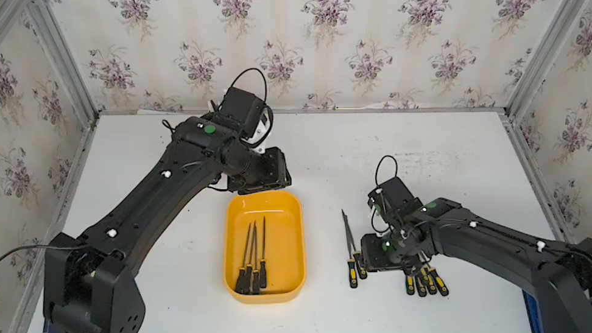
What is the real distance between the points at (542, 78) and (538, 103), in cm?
6.8
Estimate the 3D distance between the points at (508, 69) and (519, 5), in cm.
19.8
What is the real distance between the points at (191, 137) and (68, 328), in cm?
26.2
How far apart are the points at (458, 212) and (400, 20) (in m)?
0.591
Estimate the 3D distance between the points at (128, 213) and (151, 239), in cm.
4.3
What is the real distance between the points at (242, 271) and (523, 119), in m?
0.898
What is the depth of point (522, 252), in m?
0.523
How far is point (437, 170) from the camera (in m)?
1.112
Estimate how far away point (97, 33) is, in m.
1.076
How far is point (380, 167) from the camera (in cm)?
76.5
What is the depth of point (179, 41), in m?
1.105
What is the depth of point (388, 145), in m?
1.172
